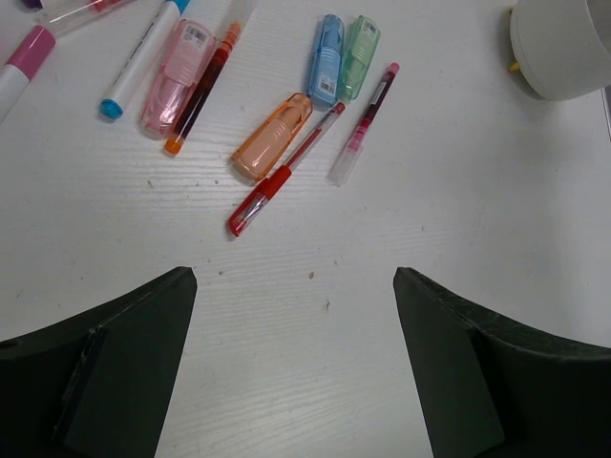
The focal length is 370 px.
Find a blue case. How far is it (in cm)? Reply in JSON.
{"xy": [323, 86], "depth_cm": 29.8}
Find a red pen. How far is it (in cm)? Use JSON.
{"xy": [268, 188], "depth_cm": 26.8}
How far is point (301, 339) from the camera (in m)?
0.275
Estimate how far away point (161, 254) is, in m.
0.235
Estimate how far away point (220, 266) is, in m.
0.252
